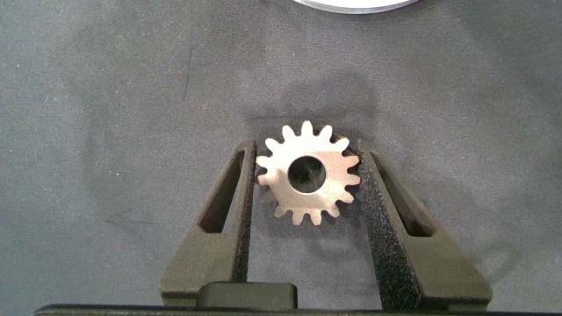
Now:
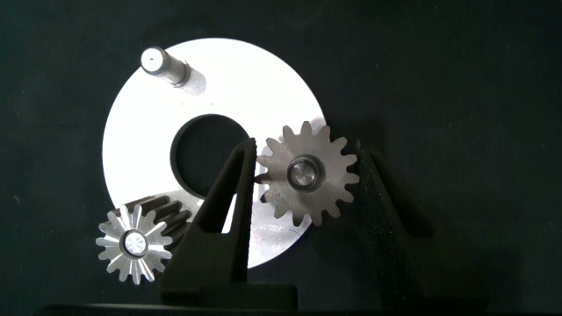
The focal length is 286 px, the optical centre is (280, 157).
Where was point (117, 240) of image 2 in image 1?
out of view
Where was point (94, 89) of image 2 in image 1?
out of view
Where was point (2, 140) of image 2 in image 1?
out of view
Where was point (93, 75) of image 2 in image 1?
out of view
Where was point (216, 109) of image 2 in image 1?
out of view
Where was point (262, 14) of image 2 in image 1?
out of view
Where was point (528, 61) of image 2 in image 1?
out of view
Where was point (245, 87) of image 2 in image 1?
out of view
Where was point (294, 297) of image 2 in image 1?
on the gripper
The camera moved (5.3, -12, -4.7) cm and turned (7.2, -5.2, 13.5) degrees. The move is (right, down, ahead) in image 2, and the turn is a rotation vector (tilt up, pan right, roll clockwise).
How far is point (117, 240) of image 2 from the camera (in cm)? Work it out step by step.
In image 1: out of view, so can't triangulate
Estimated depth ≈ 14.1 cm
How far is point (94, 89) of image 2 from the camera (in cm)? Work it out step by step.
In image 1: out of view, so can't triangulate
Estimated depth ≈ 17.6 cm
